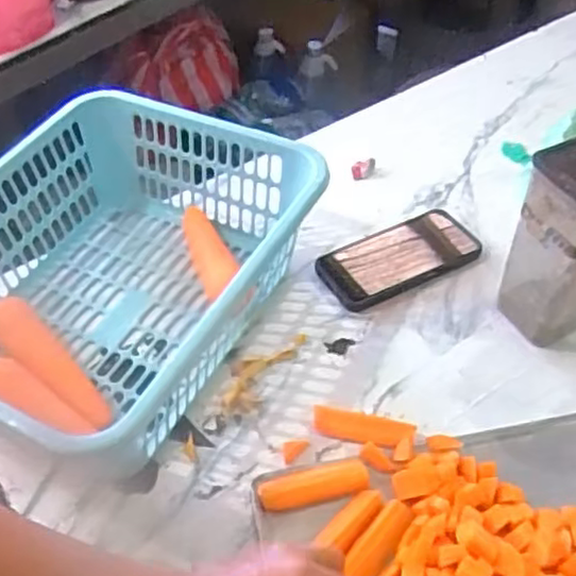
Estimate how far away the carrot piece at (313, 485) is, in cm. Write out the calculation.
Edges: (257, 499), (369, 472)
True size ≈ 9.6 cm
Size in pixels = √((369 - 257)² + (499 - 472)²) = 115 px
Focal length ≈ 700 px
Distance = focal length · true size / size in pixels = 700 · 9.6 / 115 = 58.4 cm
